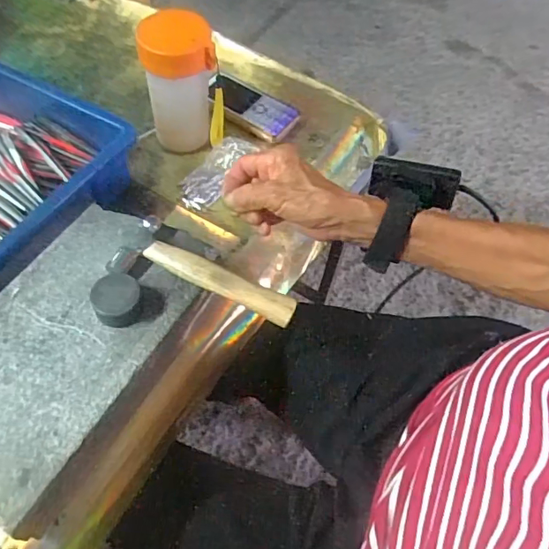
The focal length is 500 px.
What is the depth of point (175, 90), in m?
0.492
